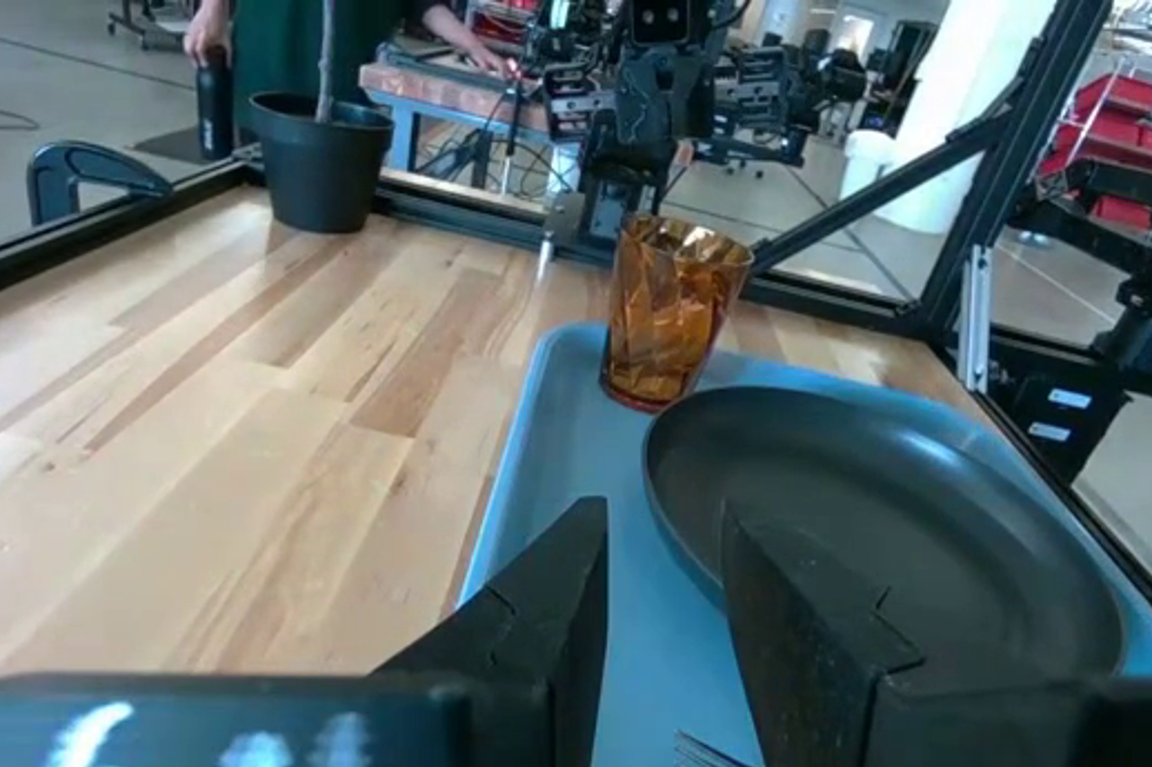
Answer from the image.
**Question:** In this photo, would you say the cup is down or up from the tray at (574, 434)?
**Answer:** up

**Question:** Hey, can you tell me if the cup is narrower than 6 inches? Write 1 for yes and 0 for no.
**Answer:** 1

